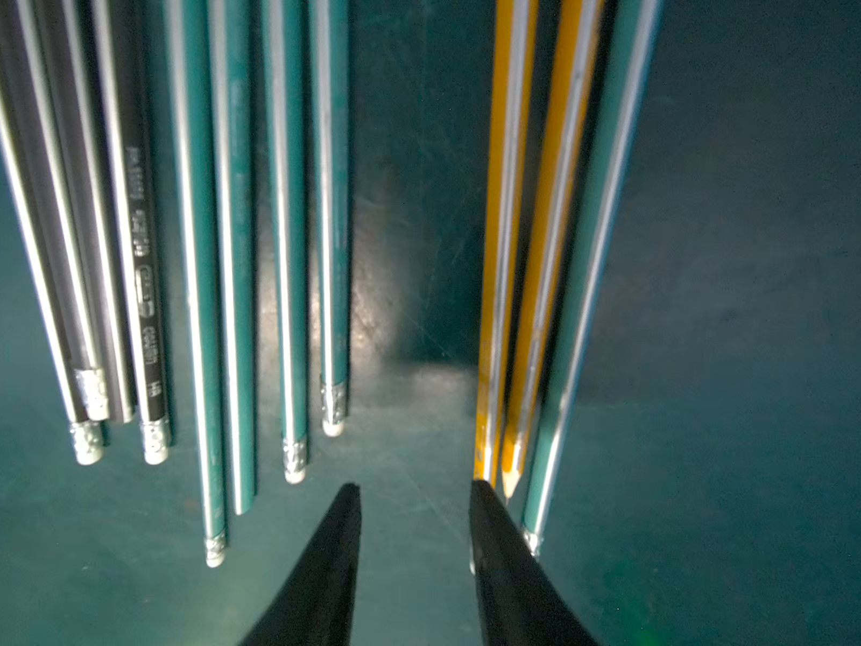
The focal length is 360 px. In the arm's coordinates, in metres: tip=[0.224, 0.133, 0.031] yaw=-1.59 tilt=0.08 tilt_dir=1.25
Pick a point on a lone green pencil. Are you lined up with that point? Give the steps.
Lone green pencil: at (599, 224)
Going straight down, the gripper lands at: (429, 445)
Offset right in the picture: about 0.037 m
Offset up in the picture: about 0.068 m
Picture right, in the arm's axes = (cos(yaw), sin(yaw)) = (cos(-1.59), sin(-1.59)) = (-0.019, -1.000)
Picture up, in the arm's axes = (-sin(yaw), cos(yaw)) = (1.000, -0.019)
Move = offset right * picture right + offset up * picture up = 0.037 * (-0.019, -1.000) + 0.068 * (1.000, -0.019) = (0.067, -0.038) m
Goal = tip + move = (0.224, 0.133) + (0.067, -0.038) = (0.291, 0.095) m
Length of the move = sqrt(0.067^2 + (-0.038)^2) = 0.077 m
Lined up (within 0.02 m)? 0.077 >= 0.02, so no
